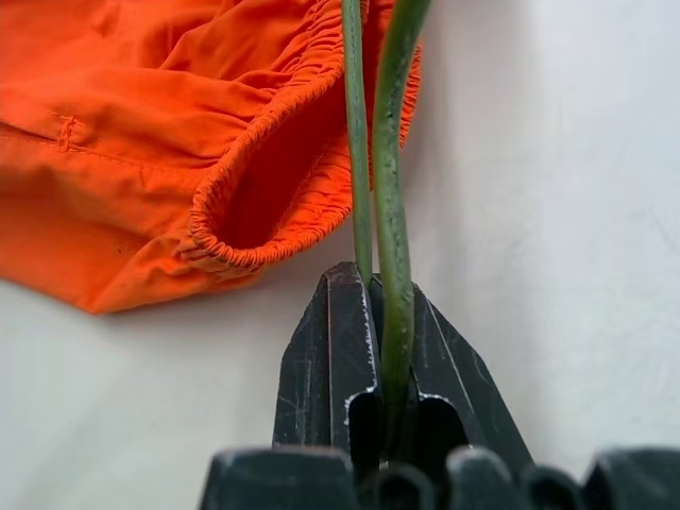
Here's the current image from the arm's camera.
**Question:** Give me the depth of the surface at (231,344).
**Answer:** approximately 131 millimeters

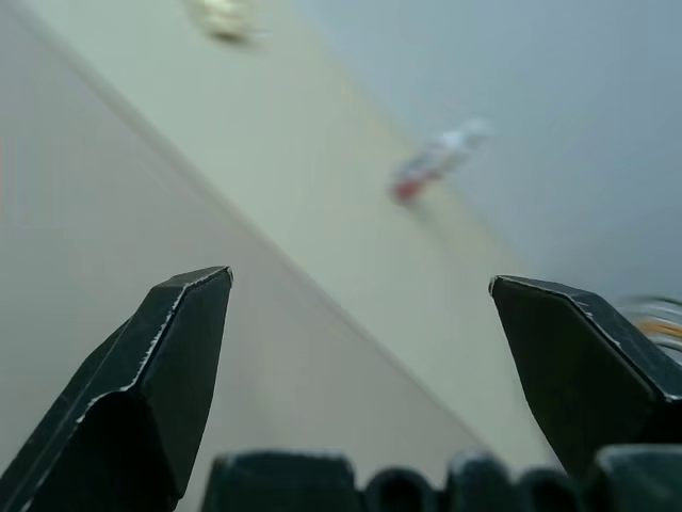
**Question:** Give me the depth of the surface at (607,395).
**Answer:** approximately 61 millimeters

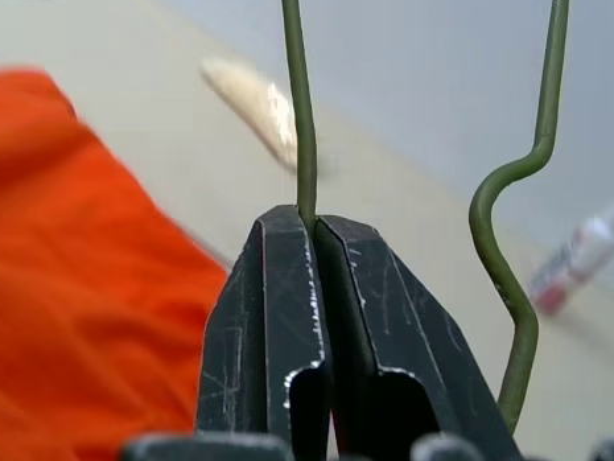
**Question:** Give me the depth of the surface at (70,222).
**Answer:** approximately 300 millimeters

